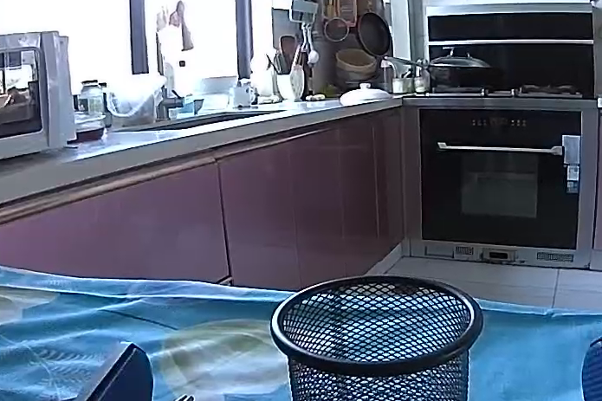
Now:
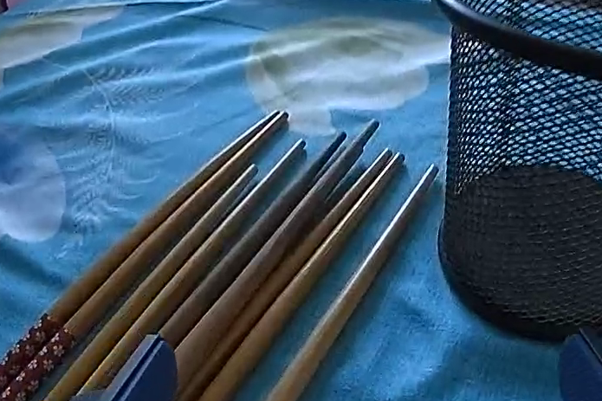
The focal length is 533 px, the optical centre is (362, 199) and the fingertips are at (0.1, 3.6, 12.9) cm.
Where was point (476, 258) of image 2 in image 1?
out of view
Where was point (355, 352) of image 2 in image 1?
out of view
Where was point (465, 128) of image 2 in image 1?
out of view
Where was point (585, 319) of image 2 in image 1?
out of view
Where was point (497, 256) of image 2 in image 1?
out of view
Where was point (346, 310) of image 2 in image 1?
out of view
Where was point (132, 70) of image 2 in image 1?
[69, 354]
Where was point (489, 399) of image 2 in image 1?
out of view
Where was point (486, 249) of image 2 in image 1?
out of view
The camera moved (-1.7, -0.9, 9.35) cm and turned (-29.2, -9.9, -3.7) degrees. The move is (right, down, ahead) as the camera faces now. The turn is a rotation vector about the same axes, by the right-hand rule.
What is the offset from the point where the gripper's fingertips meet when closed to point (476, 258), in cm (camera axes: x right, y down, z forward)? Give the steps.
In image 1: out of view, so can't triangulate
Estimated depth ≈ 15.9 cm
Right of the camera = (x - centre x) · depth / focal length = (476 - 362) · 15.9 / 533 = 3.4 cm
Down from the camera = (y - centre y) · depth / focal length = (258 - 199) · 15.9 / 533 = 1.8 cm
Offset = (right, down, depth) - fingertips = (3.4, 1.8, 15.9) - (0.1, 3.6, 12.9) = (3.3, -1.8, 3.0) cm
Between the fingers? no
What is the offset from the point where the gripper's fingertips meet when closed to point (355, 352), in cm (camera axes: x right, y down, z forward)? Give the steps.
In image 1: out of view, so can't triangulate
Estimated depth ≈ 15.9 cm
Right of the camera = (x - centre x) · depth / focal length = (355 - 362) · 15.9 / 533 = -0.2 cm
Down from the camera = (y - centre y) · depth / focal length = (352 - 199) · 15.9 / 533 = 4.6 cm
Offset = (right, down, depth) - fingertips = (-0.2, 4.6, 15.9) - (0.1, 3.6, 12.9) = (-0.3, 1.0, 3.0) cm
Between the fingers? no
